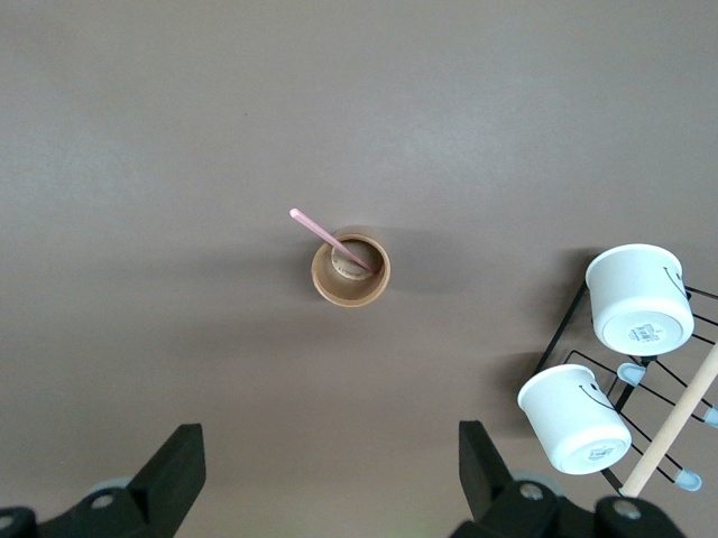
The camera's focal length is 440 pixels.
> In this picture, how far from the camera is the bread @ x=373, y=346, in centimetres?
I can't spot any bread.
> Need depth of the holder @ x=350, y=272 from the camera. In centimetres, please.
55.9cm.
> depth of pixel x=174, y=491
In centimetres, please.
12.6cm.
